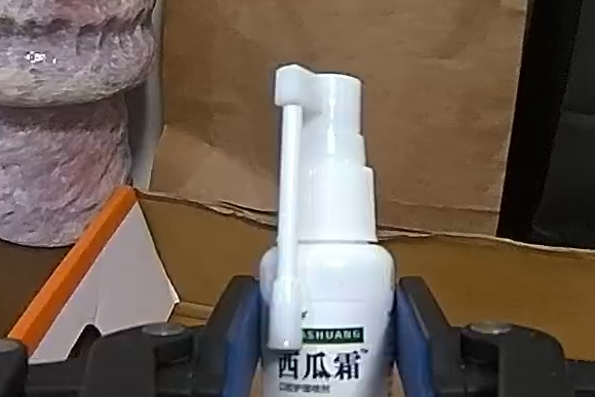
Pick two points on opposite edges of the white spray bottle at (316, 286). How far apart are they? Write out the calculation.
Physical size: about 2.5 cm
Opposite edges: (261, 286), (394, 286)
Size in the image = 394 - 261 = 133 px
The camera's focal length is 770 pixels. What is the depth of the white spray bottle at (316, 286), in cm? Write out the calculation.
Distance from the camera = focal length * physical size / size in the image = 770 * 2.5 / 133 = 14.5 cm
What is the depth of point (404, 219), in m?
0.430
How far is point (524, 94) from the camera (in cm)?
43.0
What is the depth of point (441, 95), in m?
0.415
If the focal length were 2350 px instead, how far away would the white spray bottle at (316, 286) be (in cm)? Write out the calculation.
Distance from the camera = focal length * physical size / size in the image = 2350 * 2.5 / 133 = 44.2 cm
